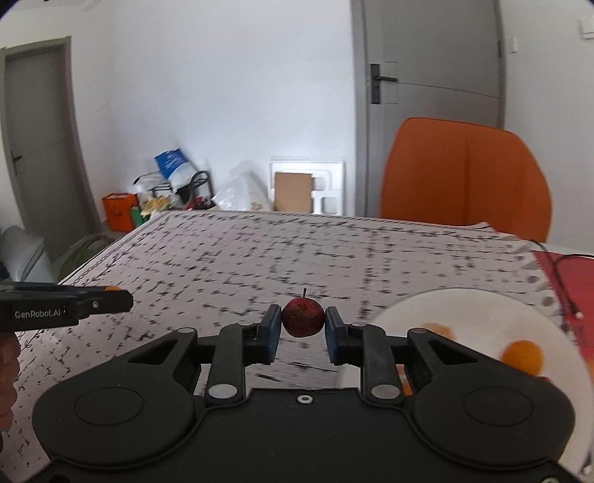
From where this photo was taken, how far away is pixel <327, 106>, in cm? 143.4 centimeters.
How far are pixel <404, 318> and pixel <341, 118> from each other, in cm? 147.0 centimeters.
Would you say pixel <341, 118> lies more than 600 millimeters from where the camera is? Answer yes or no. Yes.
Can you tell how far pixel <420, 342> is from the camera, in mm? 80 millimeters.
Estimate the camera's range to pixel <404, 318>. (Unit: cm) 20.7 centimeters.
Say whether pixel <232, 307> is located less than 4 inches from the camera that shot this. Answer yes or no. No.
